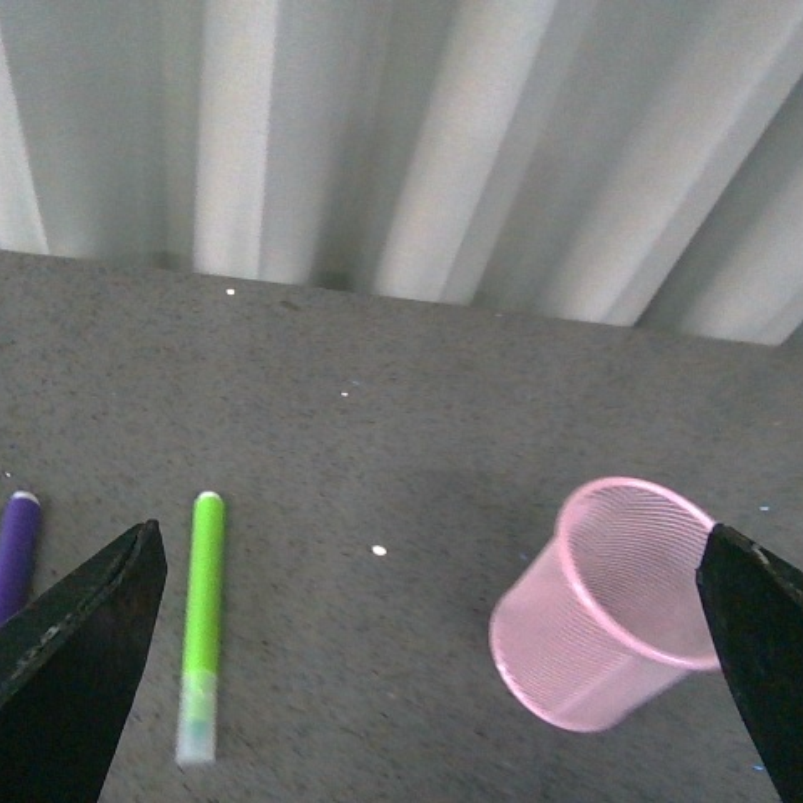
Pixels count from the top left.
Prompt: fingertips to the purple pen under 180 mm?
Response: No

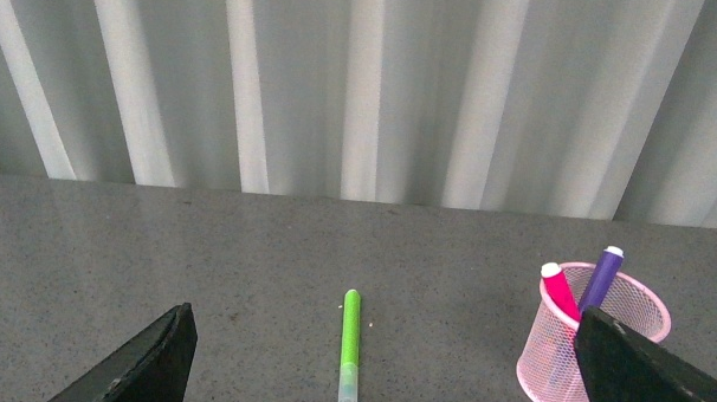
Prompt: fingertips to the pink pen near column 553, row 274 under 600 mm?
Response: Yes

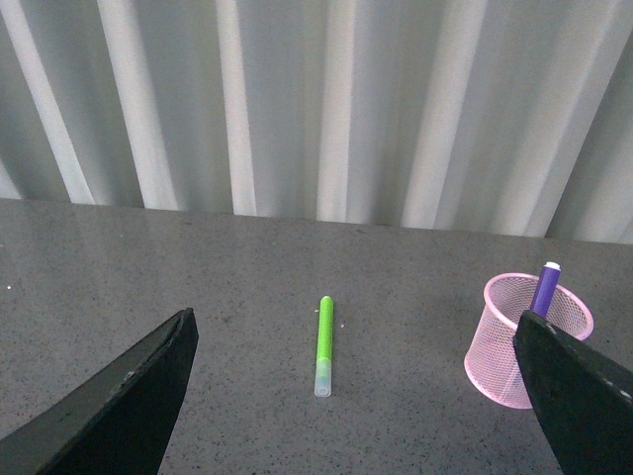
Prompt: fingertips to the purple pen under 800 mm?
Response: Yes

